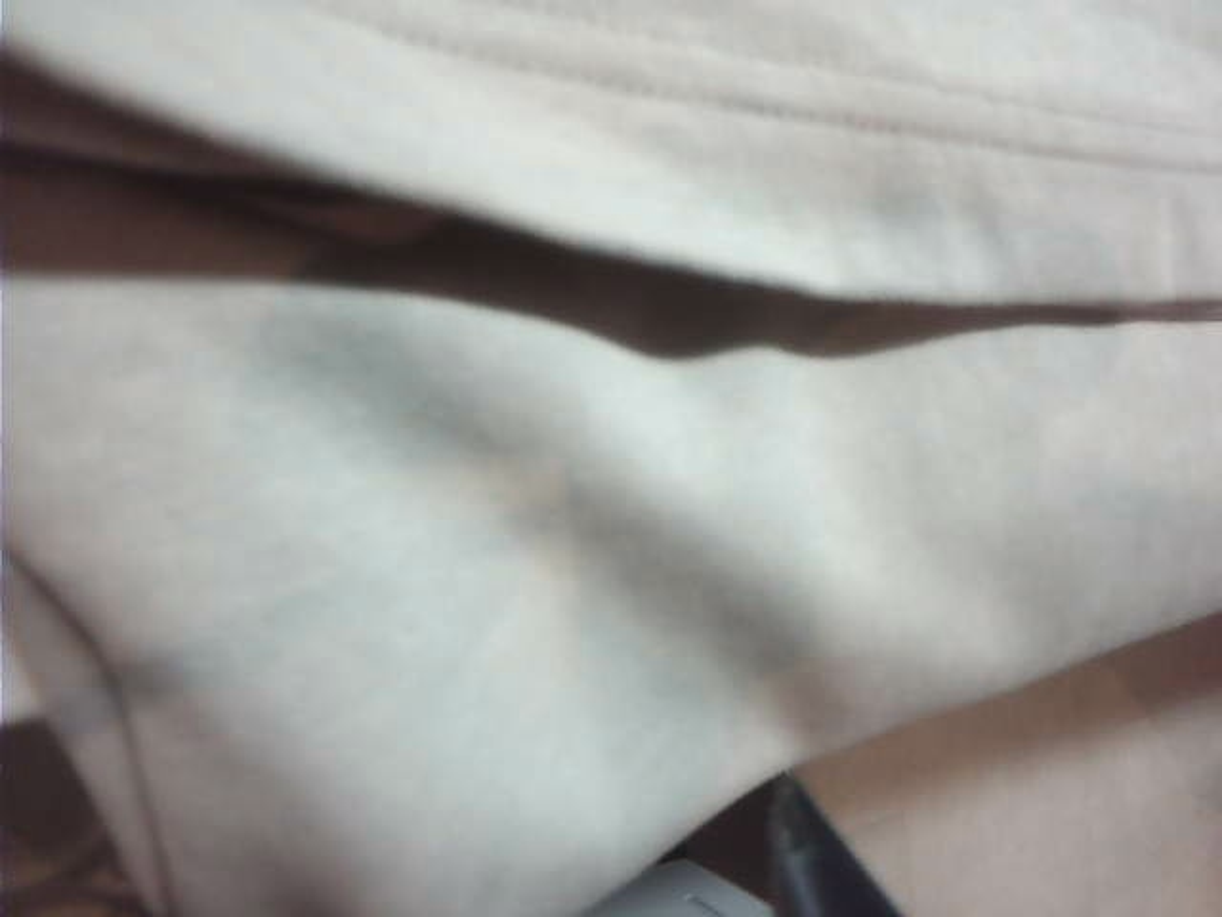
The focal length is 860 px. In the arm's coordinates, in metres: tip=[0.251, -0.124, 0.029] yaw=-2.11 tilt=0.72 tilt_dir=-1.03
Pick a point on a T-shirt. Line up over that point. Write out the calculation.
T-shirt: pixel (571, 537)
Spot straight below the gripper: (542, 808)
Offset right in the picture ≈ -0.001 m
Offset up in the picture ≈ 0.029 m
Picture right, in the arm's axes = (cos(yaw), sin(yaw)) = (cos(-2.11), sin(-2.11)) = (-0.513, -0.858)
Picture up, in the arm's axes = (-sin(yaw), cos(yaw)) = (0.858, -0.513)
Move = offset right · picture right + offset up · picture up = -0.001 · (-0.513, -0.858) + 0.029 · (0.858, -0.513) = (0.025, -0.014) m
New position = tip + move = (0.251, -0.124) + (0.025, -0.014) = (0.276, -0.138) m
Length of the move = √(0.025² + (-0.014)²) = 0.029 m
Already lined up (within 0.02 m)? 0.029 ≥ 0.02, so no
